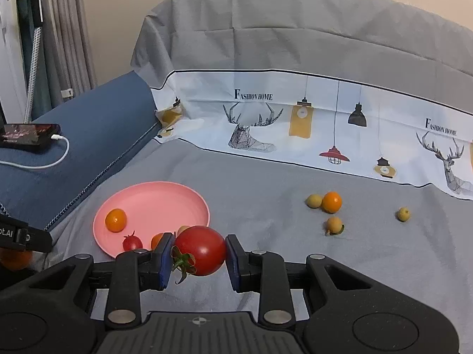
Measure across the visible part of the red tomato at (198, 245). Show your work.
Real size: about 2.5 cm
Opposite edges: (198, 225), (200, 275)
Size in the image = sqrt((200 - 198)^2 + (275 - 225)^2) = 50 px
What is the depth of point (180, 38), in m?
0.686
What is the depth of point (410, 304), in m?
0.050
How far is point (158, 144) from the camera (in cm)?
67.9
